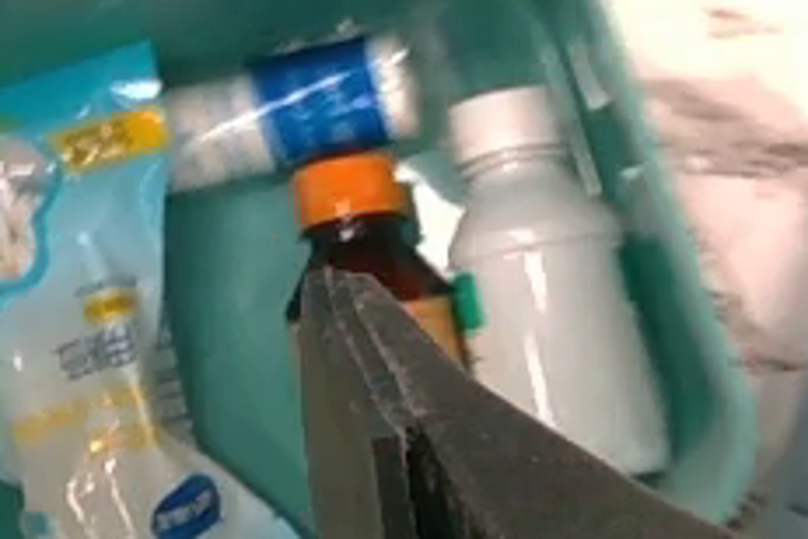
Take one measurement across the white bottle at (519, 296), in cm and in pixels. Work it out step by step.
Physical span ≈ 3.9 cm
Edge pixels: (460, 311), (616, 272)
Span in the image = sqrt((616 - 460)^2 + (311 - 272)^2) = 161 px
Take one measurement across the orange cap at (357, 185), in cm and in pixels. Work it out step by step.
Physical span ≈ 2.7 cm
Edge pixels: (296, 197), (396, 179)
Span in the image = sqrt((396 - 296)^2 + (197 - 179)^2) = 102 px
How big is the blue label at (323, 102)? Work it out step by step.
Physical span ≈ 3.1 cm
Edge pixels: (264, 117), (376, 89)
Span in the image = sqrt((376 - 264)^2 + (117 - 89)^2) = 115 px
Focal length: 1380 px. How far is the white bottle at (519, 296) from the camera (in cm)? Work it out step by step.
Distance = focal length * physical span / span in the image = 1380 * 3.9 / 161 = 33.4 cm
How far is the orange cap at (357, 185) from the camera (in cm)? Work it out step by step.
Distance = focal length * physical span / span in the image = 1380 * 2.7 / 102 = 36.5 cm
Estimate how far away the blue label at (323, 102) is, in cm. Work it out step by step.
Distance = focal length * physical span / span in the image = 1380 * 3.1 / 115 = 37.2 cm
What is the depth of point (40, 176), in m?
0.378
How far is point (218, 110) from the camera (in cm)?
37.9
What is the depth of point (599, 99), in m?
0.324
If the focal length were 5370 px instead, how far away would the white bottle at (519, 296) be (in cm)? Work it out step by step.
Distance = focal length * physical span / span in the image = 5370 * 3.9 / 161 = 130.1 cm
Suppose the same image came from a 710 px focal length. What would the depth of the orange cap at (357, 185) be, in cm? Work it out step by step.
Distance = focal length * physical span / span in the image = 710 * 2.7 / 102 = 18.8 cm
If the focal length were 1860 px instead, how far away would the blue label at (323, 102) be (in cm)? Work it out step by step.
Distance = focal length * physical span / span in the image = 1860 * 3.1 / 115 = 50.1 cm
